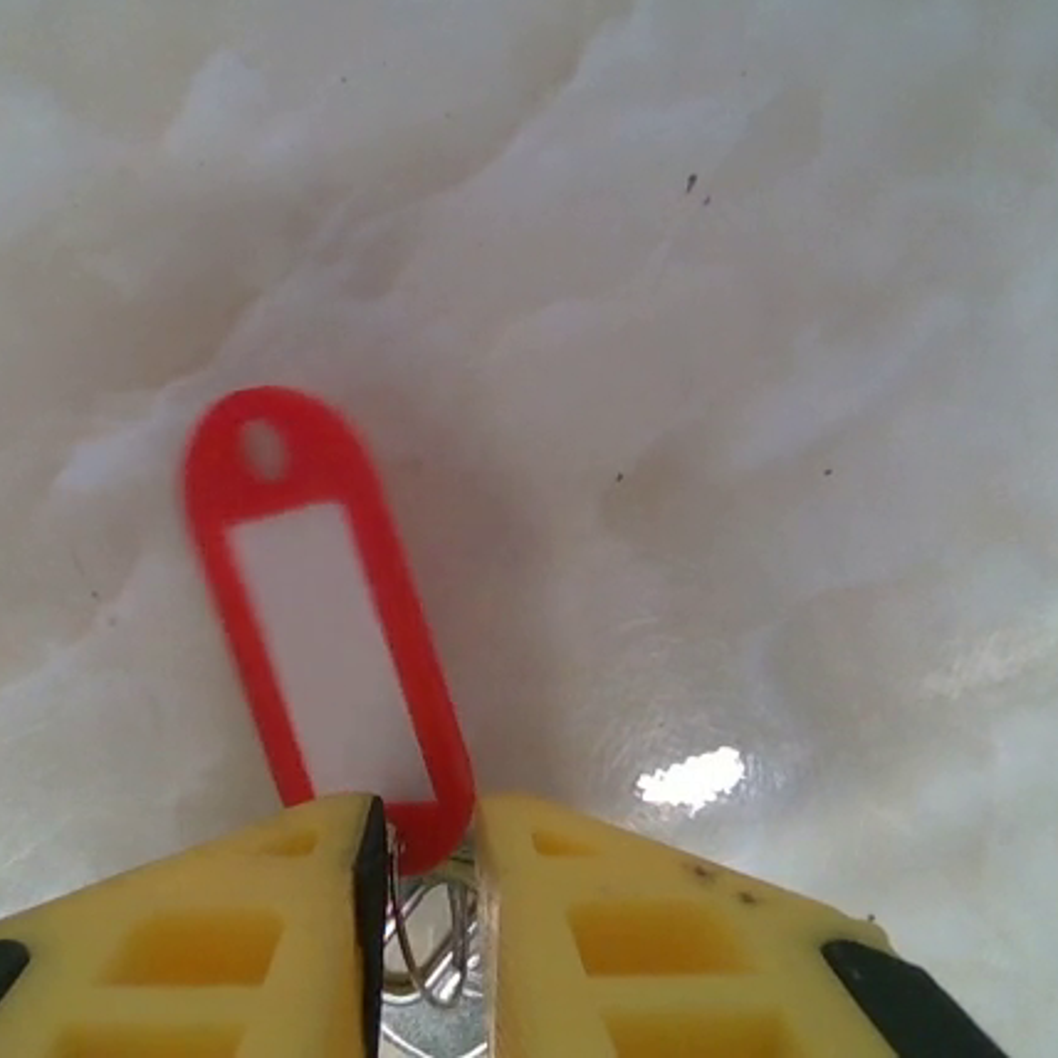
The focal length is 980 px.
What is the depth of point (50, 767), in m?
0.099
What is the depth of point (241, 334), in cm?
9.5
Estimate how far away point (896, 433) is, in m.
0.102
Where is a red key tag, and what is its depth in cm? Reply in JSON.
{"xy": [300, 545], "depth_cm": 9.7}
